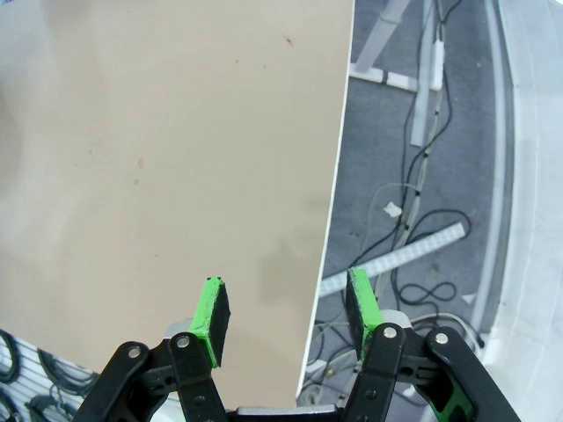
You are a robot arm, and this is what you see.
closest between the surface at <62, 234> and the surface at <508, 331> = surface at <62, 234>
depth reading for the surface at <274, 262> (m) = 0.353
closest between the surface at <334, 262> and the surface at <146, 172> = surface at <146, 172>
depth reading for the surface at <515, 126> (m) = 1.164
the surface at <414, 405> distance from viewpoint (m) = 1.193
